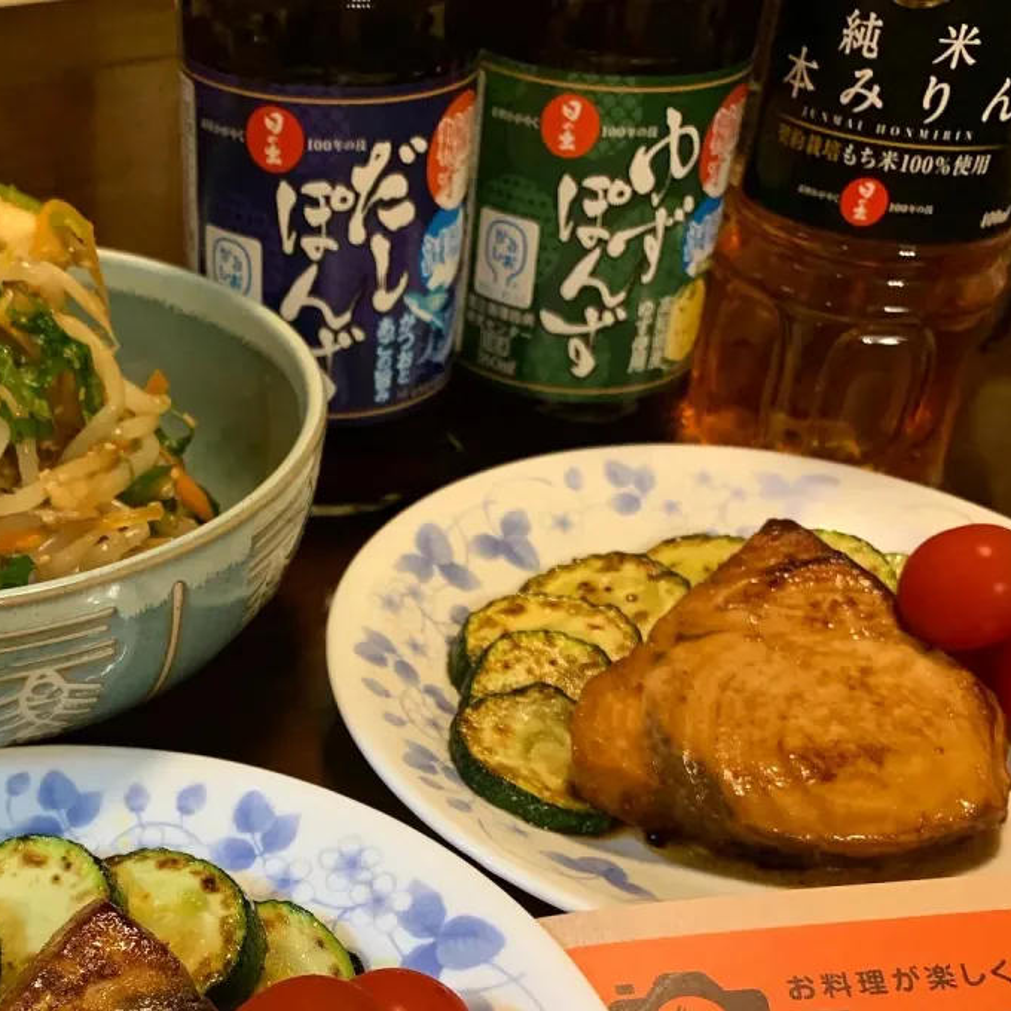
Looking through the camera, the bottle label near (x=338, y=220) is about 451 millimeters away.
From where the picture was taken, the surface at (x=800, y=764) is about 401 millimeters away.
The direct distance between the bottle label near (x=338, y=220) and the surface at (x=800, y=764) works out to 160 millimeters.
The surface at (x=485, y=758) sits 418 millimeters from the camera.
